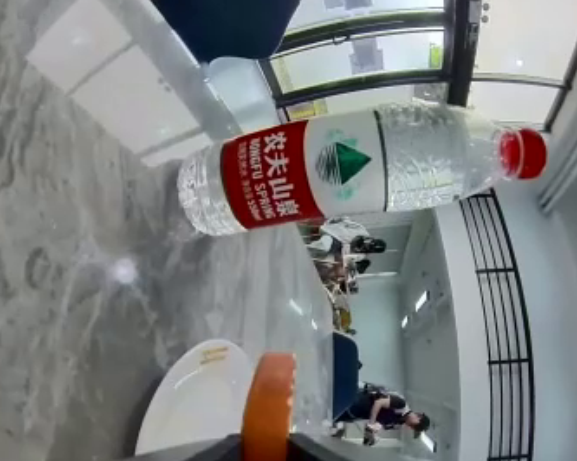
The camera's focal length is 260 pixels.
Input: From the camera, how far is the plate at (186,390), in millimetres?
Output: 132
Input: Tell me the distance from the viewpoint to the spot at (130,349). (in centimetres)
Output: 10.8
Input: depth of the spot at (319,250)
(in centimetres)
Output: 317.7
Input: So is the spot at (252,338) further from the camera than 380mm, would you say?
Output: Nope.
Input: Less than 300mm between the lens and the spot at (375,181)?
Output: Yep.
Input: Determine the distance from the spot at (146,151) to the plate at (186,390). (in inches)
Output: 5.8
